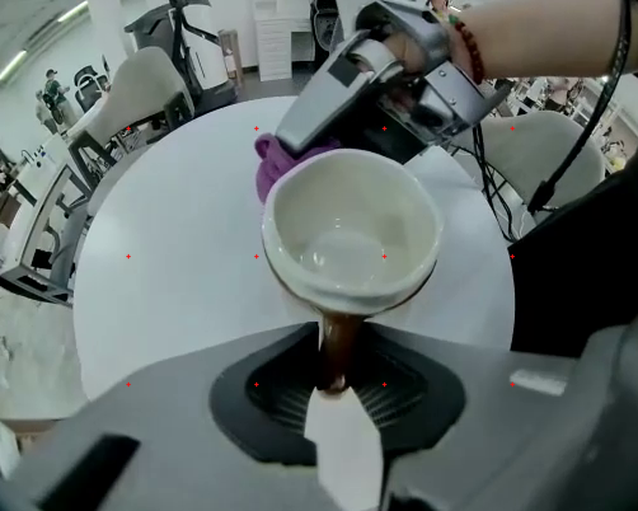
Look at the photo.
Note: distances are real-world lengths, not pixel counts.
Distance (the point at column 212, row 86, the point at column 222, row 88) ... 11 cm
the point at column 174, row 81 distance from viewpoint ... 41 cm
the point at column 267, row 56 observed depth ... 153 cm
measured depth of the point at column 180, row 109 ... 43 cm
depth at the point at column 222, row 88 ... 130 cm
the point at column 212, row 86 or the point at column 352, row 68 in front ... The point at column 352, row 68
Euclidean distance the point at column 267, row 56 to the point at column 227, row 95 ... 86 cm
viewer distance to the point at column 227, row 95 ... 137 cm
